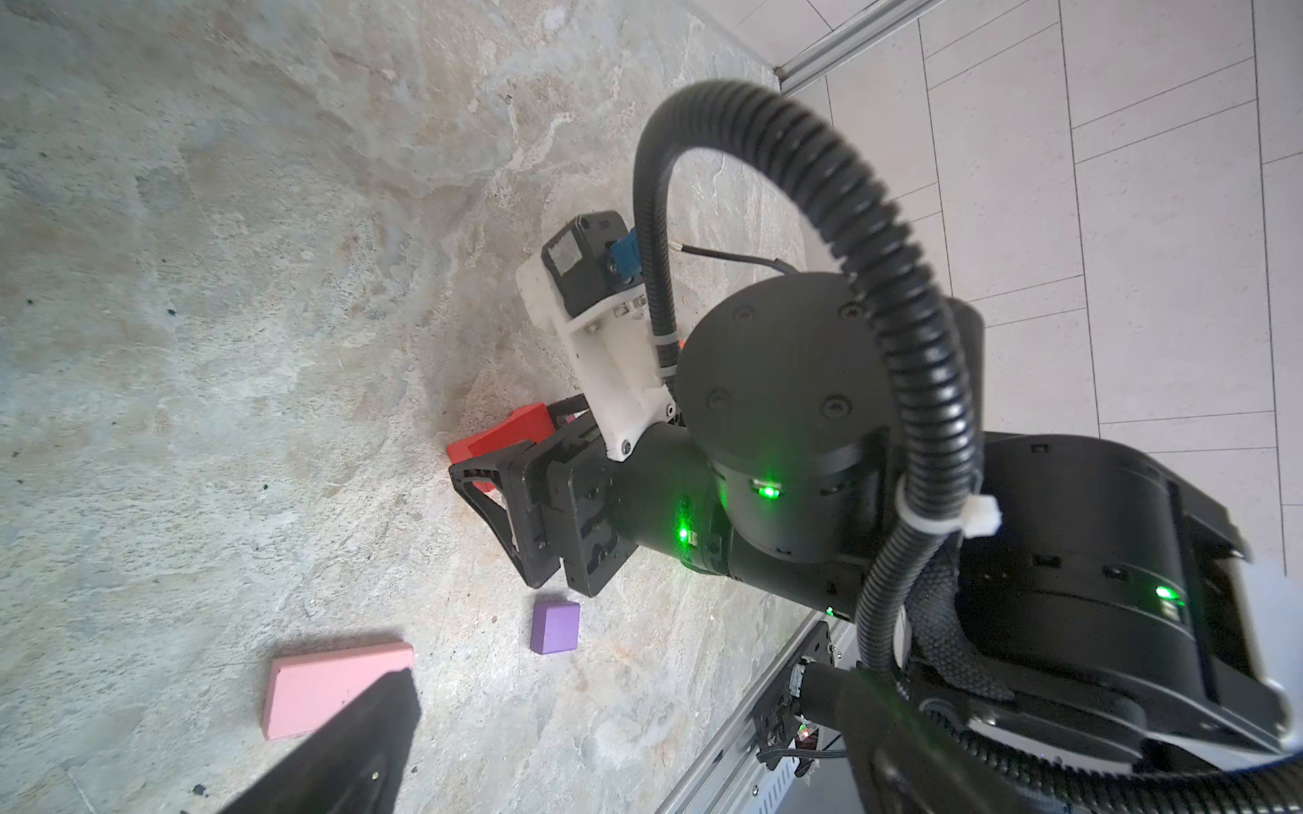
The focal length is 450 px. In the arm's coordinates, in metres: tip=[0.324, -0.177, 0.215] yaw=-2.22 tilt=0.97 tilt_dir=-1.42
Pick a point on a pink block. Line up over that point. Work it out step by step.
Pink block: pixel (314, 685)
Spot straight below the gripper: (338, 592)
Gap right in the image ≈ -0.009 m
Gap up in the image ≈ -0.037 m
Image right, in the arm's axes = (cos(yaw), sin(yaw)) = (cos(-2.22), sin(-2.22)) = (-0.605, -0.797)
Image up, in the arm's axes = (-sin(yaw), cos(yaw)) = (0.797, -0.605)
Move = gap right * image right + gap up * image up = -0.009 * (-0.605, -0.797) + (-0.037) * (0.797, -0.605) = (-0.024, 0.030) m
Goal = tip + move = (0.324, -0.177) + (-0.024, 0.030) = (0.300, -0.147) m
Distance to move = sqrt((-0.024)^2 + 0.030^2) = 0.038 m
Lined up before moving (within 0.02 m)? 0.038 >= 0.02, so no
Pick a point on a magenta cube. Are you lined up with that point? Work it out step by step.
Magenta cube: pixel (554, 637)
Spot straight below the gripper: (338, 592)
Gap right in the image ≈ 0.127 m
Gap up in the image ≈ -0.040 m
Image right, in the arm's axes = (cos(yaw), sin(yaw)) = (cos(-2.22), sin(-2.22)) = (-0.605, -0.797)
Image up, in the arm's axes = (-sin(yaw), cos(yaw)) = (0.797, -0.605)
Move = gap right * image right + gap up * image up = 0.127 * (-0.605, -0.797) + (-0.040) * (0.797, -0.605) = (-0.109, -0.077) m
Goal = tip + move = (0.324, -0.177) + (-0.109, -0.077) = (0.215, -0.254) m
Distance to move = sqrt((-0.109)^2 + (-0.077)^2) = 0.133 m
Lined up (within 0.02 m)? 0.133 >= 0.02, so no
